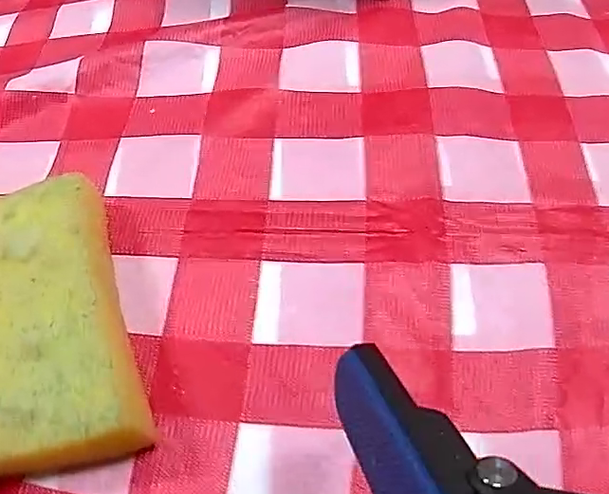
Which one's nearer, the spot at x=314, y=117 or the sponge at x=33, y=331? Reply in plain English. From the camera's viewpoint, the closer of the spot at x=314, y=117 and the sponge at x=33, y=331 is the sponge at x=33, y=331.
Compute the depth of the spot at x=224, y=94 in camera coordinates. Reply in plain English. In camera coordinates, the spot at x=224, y=94 has a depth of 23.9 centimeters.
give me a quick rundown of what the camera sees A red and white checkered cloth fills most of the view. A yellowish-green item with rounded corners is partly cut off on the left, and a blue and black gripper finger reaches in from the bottom right.
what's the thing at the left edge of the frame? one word Sponge
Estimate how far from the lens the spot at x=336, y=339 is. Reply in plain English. In this image, the depth of the spot at x=336, y=339 is roughly 18.1 centimeters.
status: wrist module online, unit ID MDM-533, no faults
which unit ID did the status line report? The reported unit ID is MDM-533.
